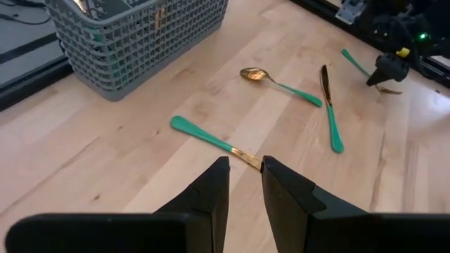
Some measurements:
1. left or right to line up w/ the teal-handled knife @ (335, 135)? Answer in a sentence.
With the gripper as reference, the teal-handled knife @ (335, 135) sits to the right.
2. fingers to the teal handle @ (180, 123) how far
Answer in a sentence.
Measured from the fingertips, the teal handle @ (180, 123) is 24.1 cm away.
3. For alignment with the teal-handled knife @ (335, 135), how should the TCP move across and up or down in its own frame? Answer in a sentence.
It's 17.7 cm to the right and 9.1 cm down in the gripper's frame.
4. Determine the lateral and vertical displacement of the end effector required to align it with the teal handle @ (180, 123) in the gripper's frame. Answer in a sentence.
The gripper should go 7.9 cm to the left and 5.2 cm down.
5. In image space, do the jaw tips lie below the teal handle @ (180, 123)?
Yes.
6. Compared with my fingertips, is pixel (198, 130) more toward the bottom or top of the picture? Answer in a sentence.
Pixel (198, 130) is closer to the top edge than the fingertips.
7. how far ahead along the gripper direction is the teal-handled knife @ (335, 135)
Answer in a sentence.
The forward offset of the teal-handled knife @ (335, 135) from the gripper's fingertips along the gripper's pointing direction is 27.1 cm.
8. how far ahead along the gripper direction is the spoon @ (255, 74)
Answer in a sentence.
Only counting the approach direction, the spoon @ (255, 74) is forward of the fingertip plane by 34.1 cm.
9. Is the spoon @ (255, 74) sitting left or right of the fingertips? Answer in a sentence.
For alignment with the spoon @ (255, 74), the direction of travel is right.
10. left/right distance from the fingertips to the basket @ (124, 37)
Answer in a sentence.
In the left-right direction, the basket @ (124, 37) is displaced from the claw by 13.4 cm to the left.
